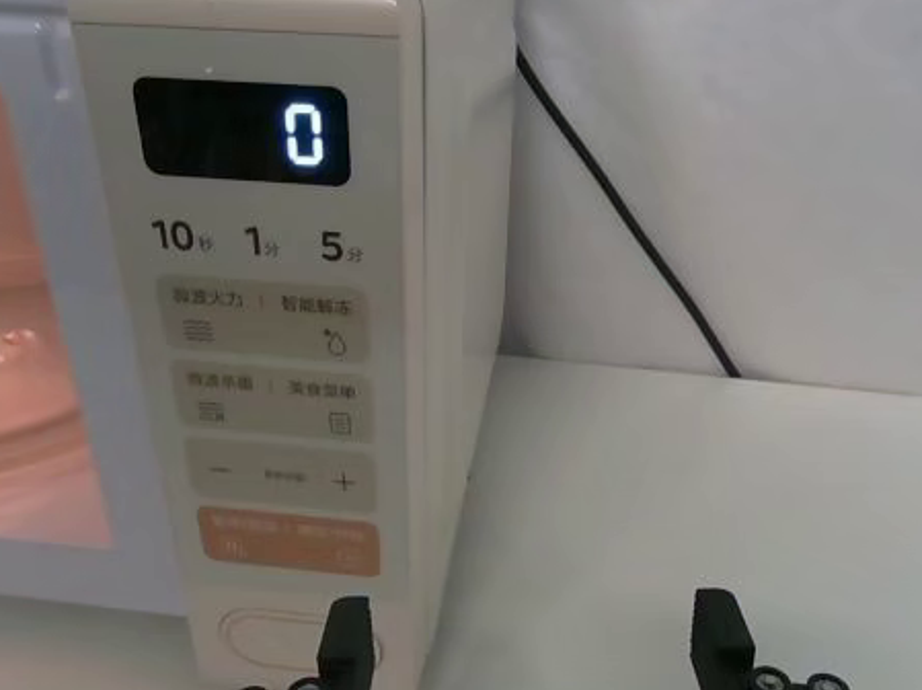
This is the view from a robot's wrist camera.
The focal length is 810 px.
What's the depth of the orange key @ [288, 539] in this frame?
A) 44.4cm B) 8.5cm C) 25.5cm D) 14.7cm
=> C) 25.5cm
Quick one: the control panel or the wide cream pill key @ [280, 641], which is farther out from the camera?
A) the control panel B) the wide cream pill key
=> B) the wide cream pill key
Along its longest axis, how long is the orange key @ [288, 539]?
A) 5.8cm B) 3.1cm
=> A) 5.8cm
